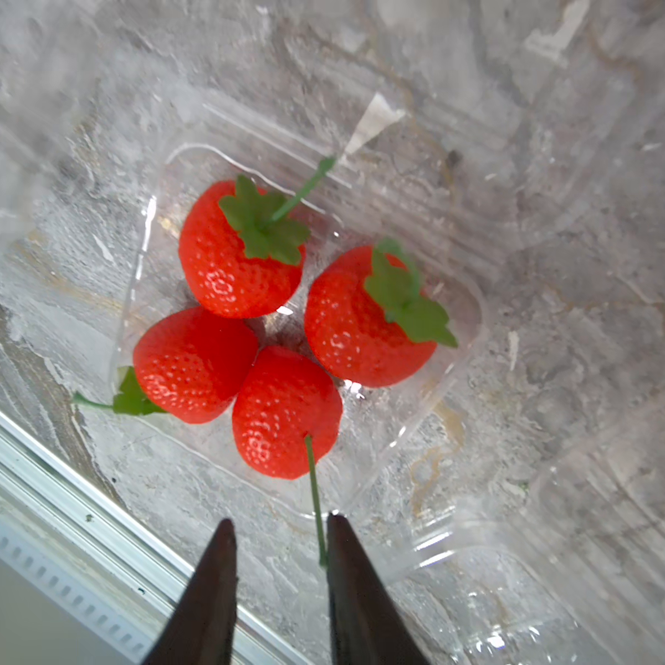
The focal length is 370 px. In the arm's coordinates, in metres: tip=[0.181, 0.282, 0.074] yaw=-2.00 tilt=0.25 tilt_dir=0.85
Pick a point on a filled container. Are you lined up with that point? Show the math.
Filled container: at (386, 426)
Where the gripper would land: (316, 439)
Offset right in the image ~ 0.025 m
Offset up in the image ~ -0.009 m, ignoring height (the point only appears above the landing spot because of the viewpoint)
Image right, in the arm's axes = (cos(yaw), sin(yaw)) = (cos(-2.00), sin(-2.00)) = (-0.416, -0.909)
Image up, in the arm's axes = (-sin(yaw), cos(yaw)) = (0.909, -0.416)
Move = offset right * image right + offset up * image up = 0.025 * (-0.416, -0.909) + (-0.009) * (0.909, -0.416) = (-0.019, -0.019) m
Target = tip + move = (0.181, 0.282) + (-0.019, -0.019) = (0.162, 0.263) m
Distance to move = sqrt((-0.019)**2 + (-0.019)**2) = 0.027 m
Lined up (within 0.02 m)? 0.027 >= 0.02, so no
